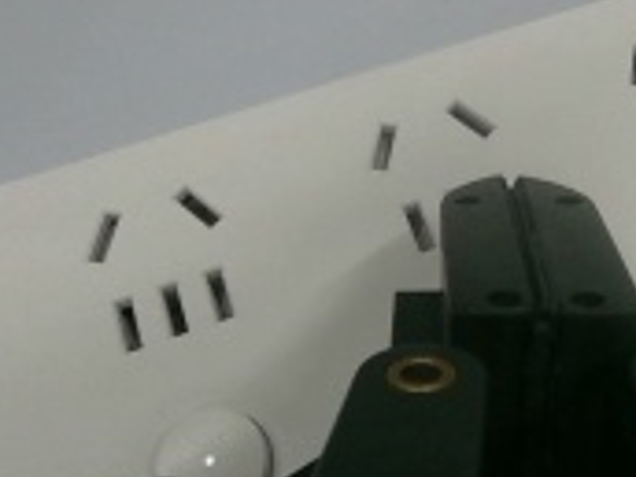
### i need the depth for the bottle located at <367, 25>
no bottle in this image

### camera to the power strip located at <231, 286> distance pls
115 mm

